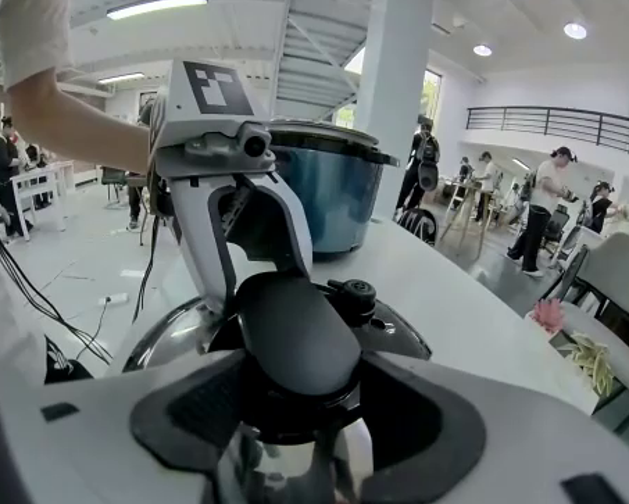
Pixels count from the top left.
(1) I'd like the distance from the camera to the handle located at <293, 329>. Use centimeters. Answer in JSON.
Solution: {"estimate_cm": 10.4}
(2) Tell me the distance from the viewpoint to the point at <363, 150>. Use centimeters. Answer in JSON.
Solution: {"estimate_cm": 27.6}
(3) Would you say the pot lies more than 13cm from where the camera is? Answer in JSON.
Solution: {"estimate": true}
